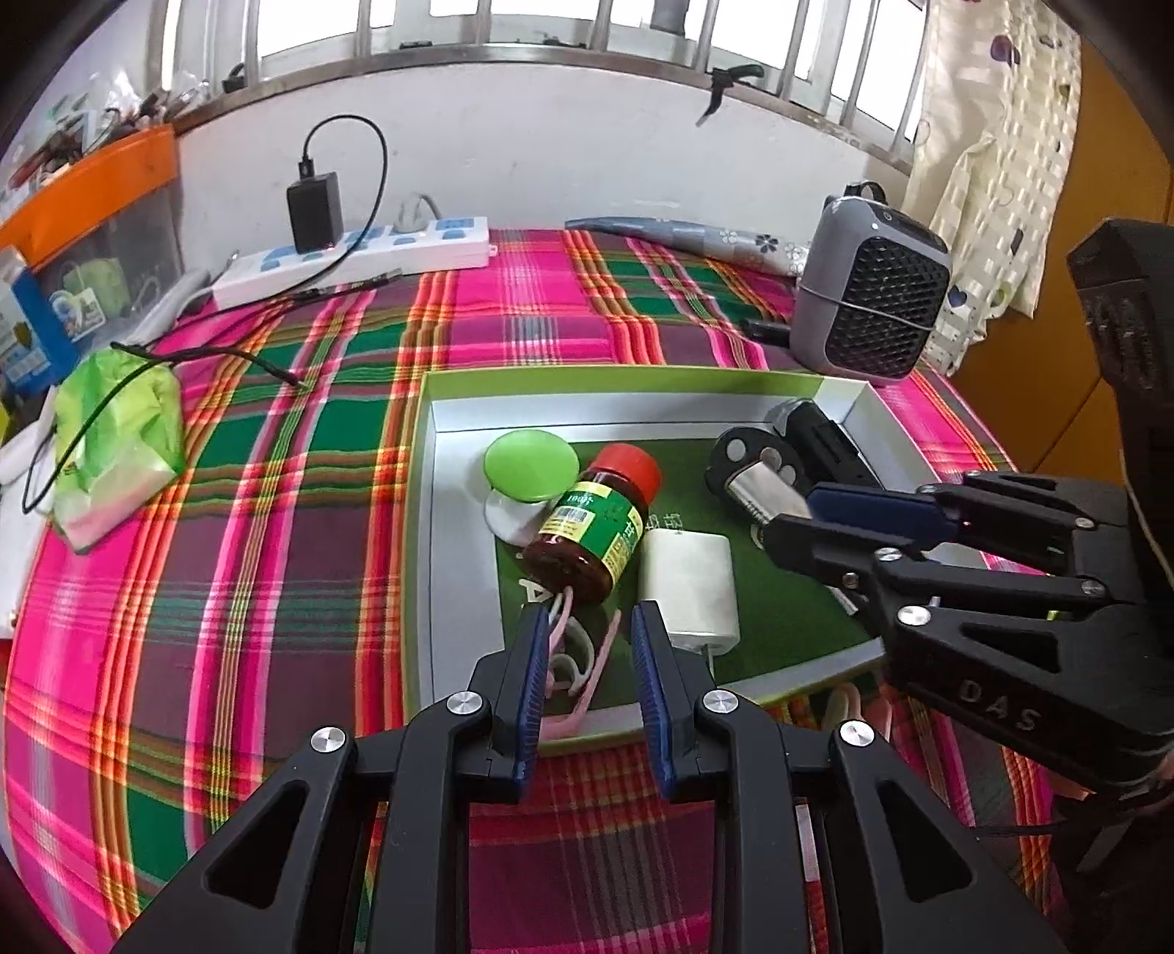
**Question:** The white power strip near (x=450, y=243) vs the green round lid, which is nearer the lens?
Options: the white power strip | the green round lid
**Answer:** the green round lid

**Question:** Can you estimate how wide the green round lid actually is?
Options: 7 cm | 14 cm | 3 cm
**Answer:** 3 cm

